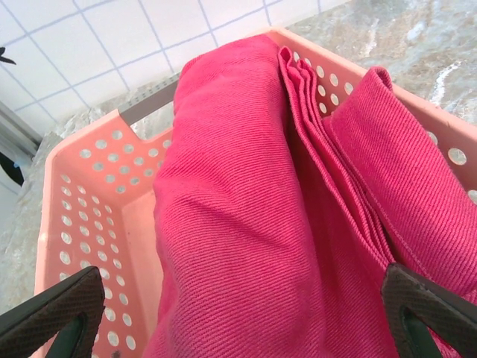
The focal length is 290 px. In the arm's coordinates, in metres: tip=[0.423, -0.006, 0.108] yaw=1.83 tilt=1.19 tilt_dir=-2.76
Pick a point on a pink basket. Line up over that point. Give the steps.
Pink basket: at (97, 186)
Where the gripper would land: (293, 344)
Gap right in the picture ≈ -0.155 m
Gap up in the picture ≈ 0.129 m
Picture right, in the arm's axes = (cos(yaw), sin(yaw)) = (cos(1.83), sin(1.83)) = (-0.256, 0.967)
Picture up, in the arm's axes = (-sin(yaw), cos(yaw)) = (-0.967, -0.256)
Move = gap right × picture right + gap up × picture up = -0.155 × (-0.256, 0.967) + 0.129 × (-0.967, -0.256) = (-0.085, -0.183) m
New position = tip + move = (0.423, -0.006) + (-0.085, -0.183) = (0.338, -0.189) m
Distance to move = √((-0.085)² + (-0.183)²) = 0.202 m
Lined up before moving (within 0.02 m)? 0.202 ≥ 0.02, so no
